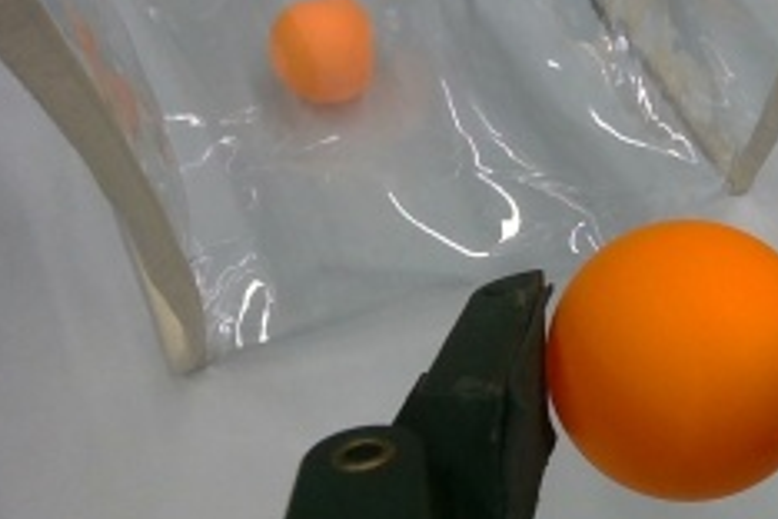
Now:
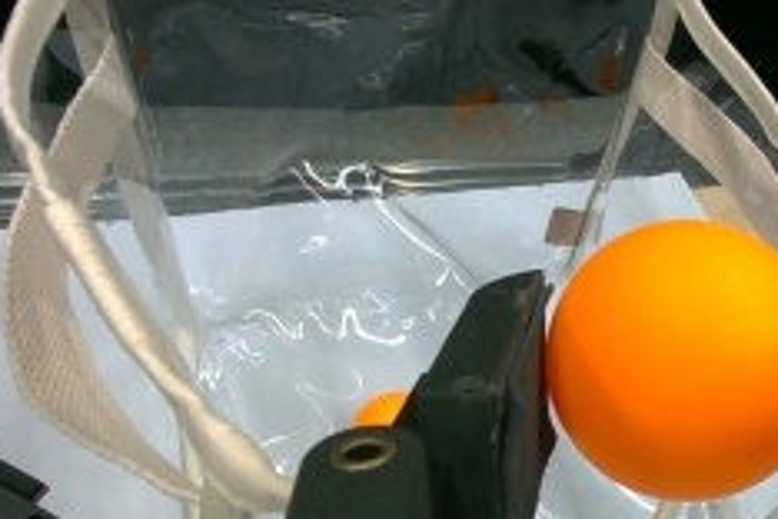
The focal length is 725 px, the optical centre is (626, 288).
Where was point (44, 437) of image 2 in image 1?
out of view
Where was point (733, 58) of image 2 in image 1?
out of view
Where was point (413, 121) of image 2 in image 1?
out of view
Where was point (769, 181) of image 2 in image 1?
out of view
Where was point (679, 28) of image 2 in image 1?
out of view
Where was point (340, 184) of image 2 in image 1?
out of view
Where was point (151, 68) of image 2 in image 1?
out of view
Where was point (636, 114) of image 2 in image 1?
out of view
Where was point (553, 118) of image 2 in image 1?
out of view
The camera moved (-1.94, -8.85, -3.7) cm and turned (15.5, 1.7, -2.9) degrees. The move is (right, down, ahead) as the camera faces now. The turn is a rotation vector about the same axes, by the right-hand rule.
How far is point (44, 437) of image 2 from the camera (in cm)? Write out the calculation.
Same point in image 1: out of view, so can't triangulate
Depth by eye ~ 30.7 cm
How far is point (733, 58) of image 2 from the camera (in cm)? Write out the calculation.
Same point in image 1: out of view, so can't triangulate
Depth by eye ~ 27.0 cm
